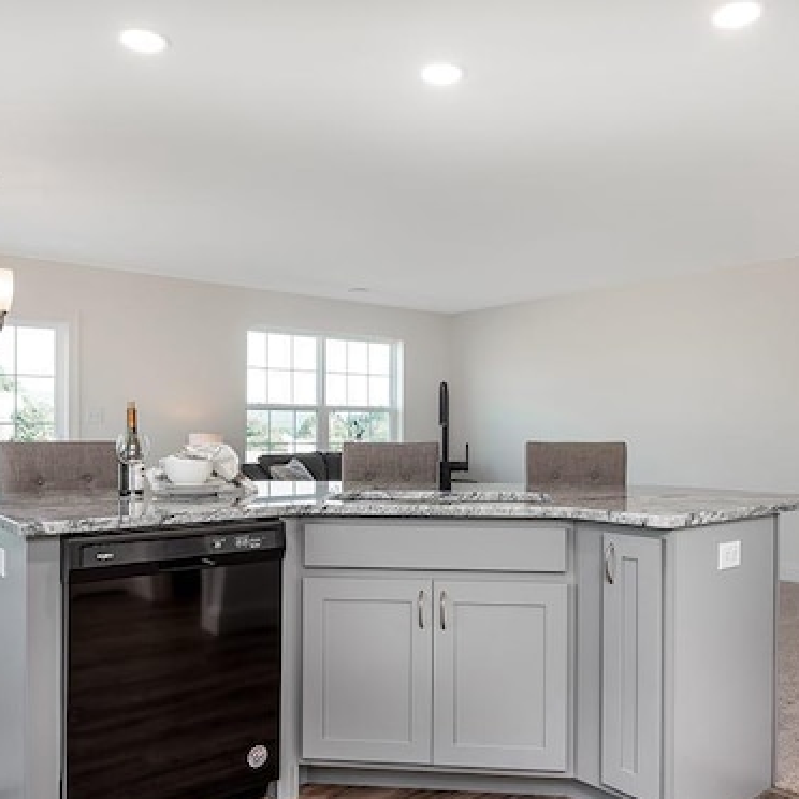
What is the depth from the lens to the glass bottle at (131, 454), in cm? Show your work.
Edge pixels: (131, 402), (130, 496)
Real size across the view: about 30.6 cm
Size in pixels = sqrt((131 - 130)^2 + (496 - 402)^2) = 94 px
Focal length: about 790 px
Depth = focal length * real size / size in pixels = 790 * 30.6 / 94 = 257.2 cm
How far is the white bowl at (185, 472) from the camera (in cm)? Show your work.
Edge pixels: (158, 463), (212, 470)
Real size across the view: about 17.1 cm
Size in pixels = sqrt((212 - 158)^2 + (470 - 463)^2) = 54 px
Depth = focal length * real size / size in pixels = 790 * 17.1 / 54 = 250.2 cm
